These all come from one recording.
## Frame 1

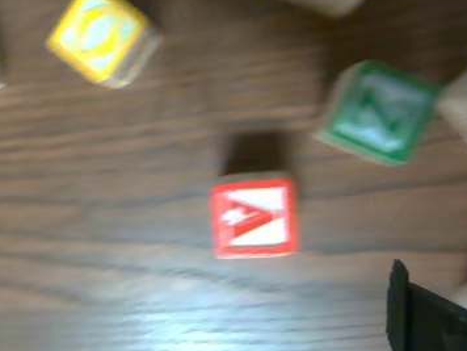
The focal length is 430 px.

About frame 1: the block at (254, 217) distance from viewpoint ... 7 inches
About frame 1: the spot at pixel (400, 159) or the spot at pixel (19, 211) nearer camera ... the spot at pixel (400, 159)
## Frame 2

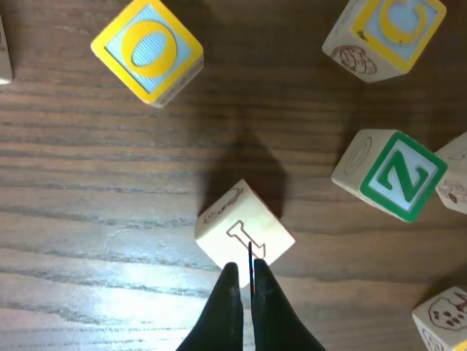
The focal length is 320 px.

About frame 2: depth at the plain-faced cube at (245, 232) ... 5 inches
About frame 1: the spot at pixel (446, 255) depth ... 8 inches
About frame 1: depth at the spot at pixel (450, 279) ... 8 inches
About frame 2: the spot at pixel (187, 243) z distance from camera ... 6 inches
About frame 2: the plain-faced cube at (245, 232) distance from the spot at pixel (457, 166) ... 4 inches
